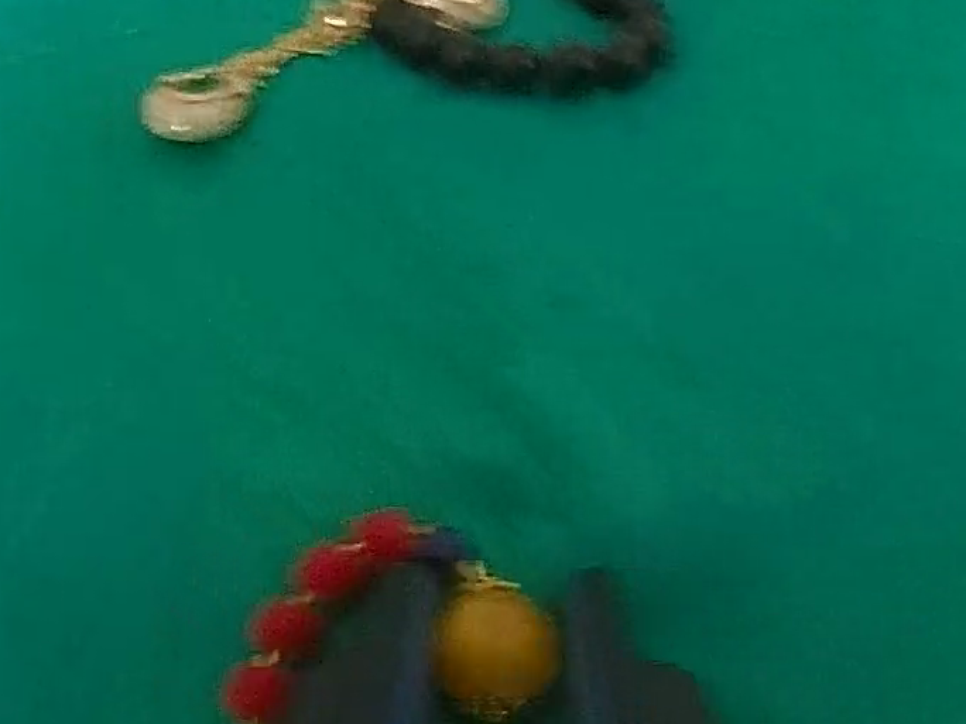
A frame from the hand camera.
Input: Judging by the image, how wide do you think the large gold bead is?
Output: 0.017 meters
